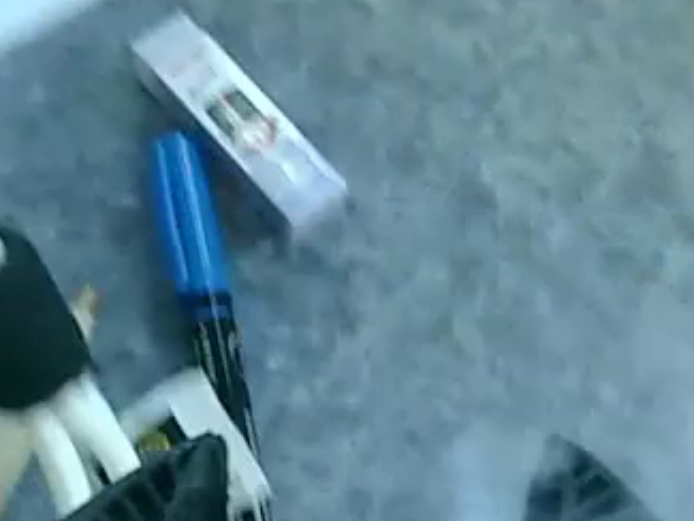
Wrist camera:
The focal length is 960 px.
Q: From this vantage point, how far off is the glossy blue pen @ column 186, row 225?
A: 8.3 inches
Q: How far back from the lens is the small white box @ column 233, row 120?
A: 8.5 inches
Q: Checking: how far is the point at column 569, row 406 from my camera right now?
A: 8.5 inches
